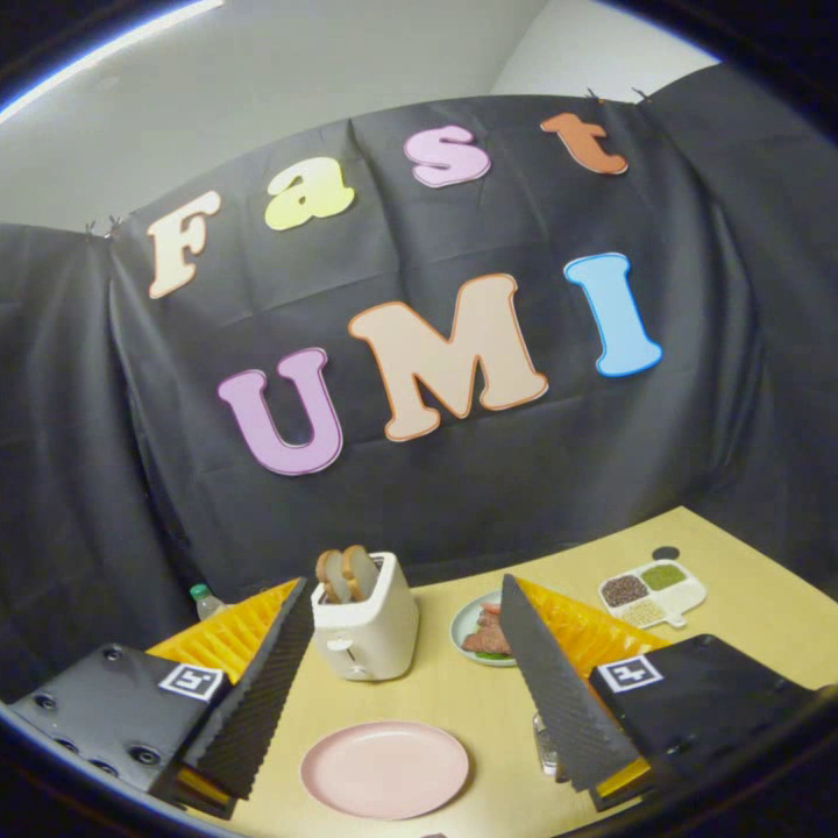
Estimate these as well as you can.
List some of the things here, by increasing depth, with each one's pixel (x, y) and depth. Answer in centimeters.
1. white divided tray: [669, 605]; 43.6 cm
2. white toaster: [375, 638]; 45.0 cm
3. bowl of meat: [476, 633]; 54.4 cm
4. colorful letter decoration: [627, 349]; 70.7 cm
5. colorful letter decoration: [311, 187]; 71.3 cm
6. colorful letter decoration: [407, 352]; 76.7 cm
7. colorful letter decoration: [183, 228]; 76.7 cm
8. colorful letter decoration: [243, 391]; 82.1 cm

